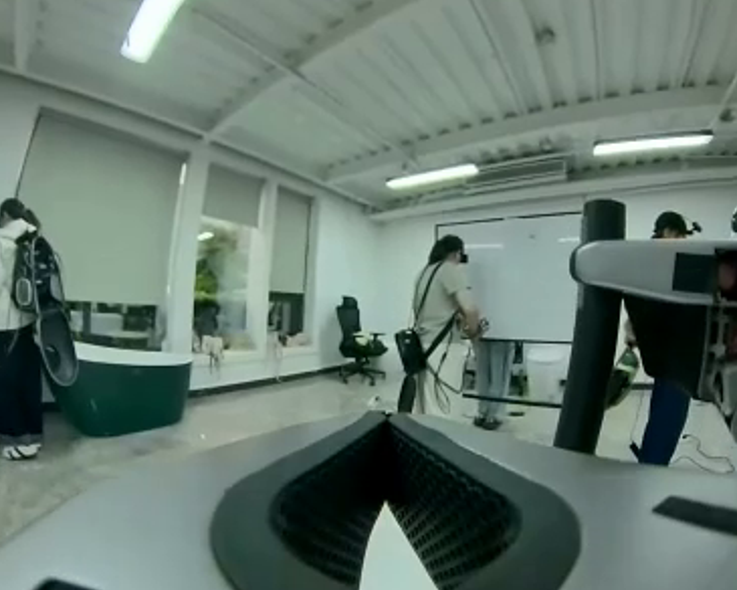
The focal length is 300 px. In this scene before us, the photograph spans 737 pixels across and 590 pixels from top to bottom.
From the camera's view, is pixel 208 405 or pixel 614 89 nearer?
pixel 614 89

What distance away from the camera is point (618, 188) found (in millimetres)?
3009

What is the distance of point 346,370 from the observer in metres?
4.264

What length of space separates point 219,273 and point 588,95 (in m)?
4.021

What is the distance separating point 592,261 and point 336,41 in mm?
2141

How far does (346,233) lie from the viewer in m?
4.551

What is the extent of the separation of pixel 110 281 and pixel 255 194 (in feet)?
6.072

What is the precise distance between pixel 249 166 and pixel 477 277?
2829mm

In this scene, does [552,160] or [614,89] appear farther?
[552,160]

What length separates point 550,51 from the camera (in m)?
1.560

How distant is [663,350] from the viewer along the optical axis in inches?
5.56

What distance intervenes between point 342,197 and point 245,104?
2.349m

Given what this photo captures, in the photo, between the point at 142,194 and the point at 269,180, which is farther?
the point at 269,180

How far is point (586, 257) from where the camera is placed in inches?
6.05

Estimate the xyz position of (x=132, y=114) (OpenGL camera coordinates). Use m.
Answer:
(-2.241, 1.622, -2.172)

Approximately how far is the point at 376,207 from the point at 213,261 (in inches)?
108.17

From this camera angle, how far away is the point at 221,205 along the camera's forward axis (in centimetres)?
311.2

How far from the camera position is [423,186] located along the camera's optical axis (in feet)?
13.997

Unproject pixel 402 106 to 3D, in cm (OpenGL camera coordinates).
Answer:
(30.4, 172.4, -247.2)

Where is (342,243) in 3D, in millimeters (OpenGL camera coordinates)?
(-394, 763, -4489)

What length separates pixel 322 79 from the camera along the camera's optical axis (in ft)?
7.030

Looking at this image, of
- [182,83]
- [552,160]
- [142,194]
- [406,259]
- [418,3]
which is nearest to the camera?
[418,3]

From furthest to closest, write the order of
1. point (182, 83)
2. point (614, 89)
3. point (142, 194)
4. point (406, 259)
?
point (406, 259) → point (142, 194) → point (182, 83) → point (614, 89)
